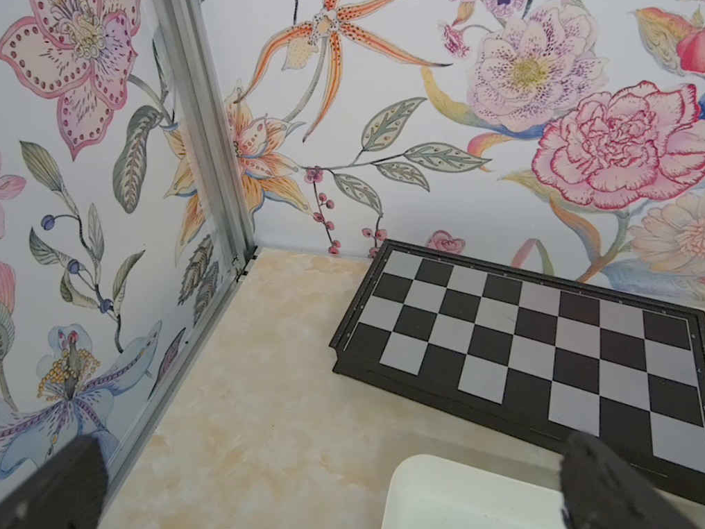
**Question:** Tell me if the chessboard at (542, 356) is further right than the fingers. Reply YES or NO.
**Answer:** YES

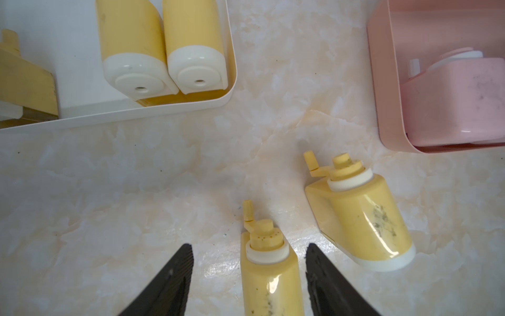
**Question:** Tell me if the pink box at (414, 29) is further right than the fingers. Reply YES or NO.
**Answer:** YES

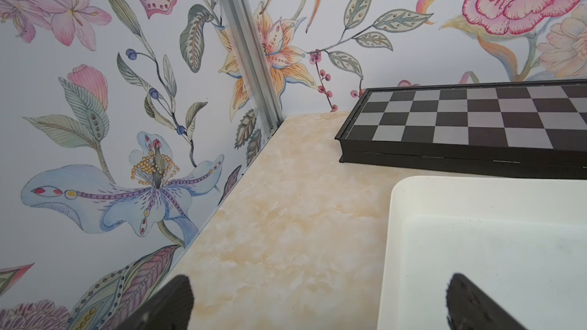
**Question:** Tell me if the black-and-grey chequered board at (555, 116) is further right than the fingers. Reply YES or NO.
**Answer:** YES

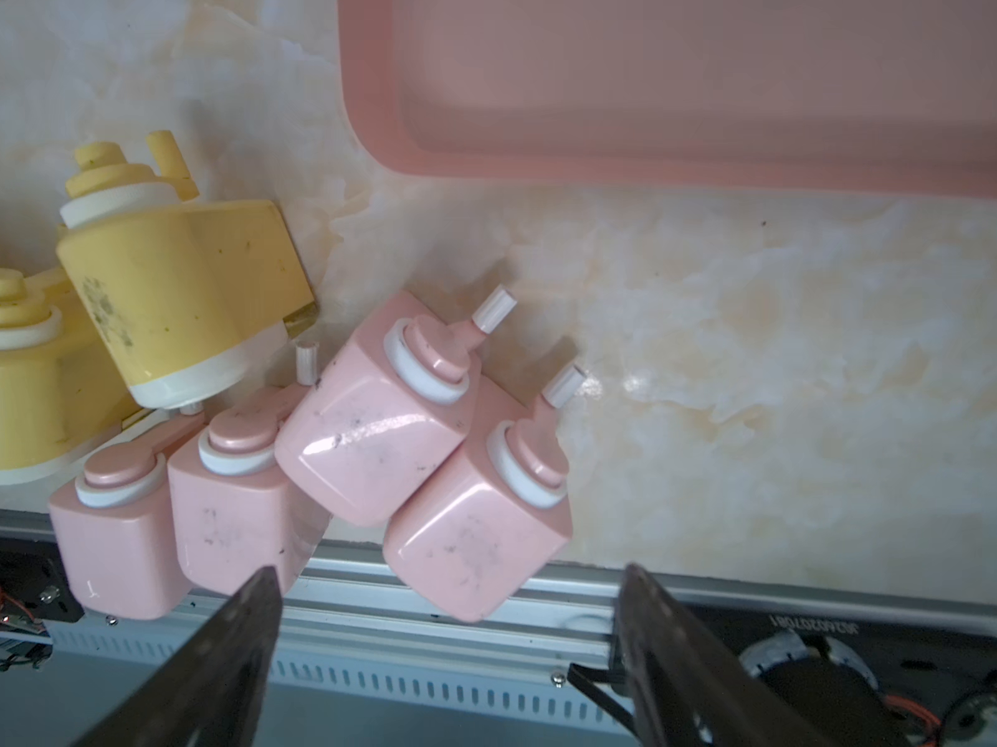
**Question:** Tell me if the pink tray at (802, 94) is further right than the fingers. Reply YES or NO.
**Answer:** YES

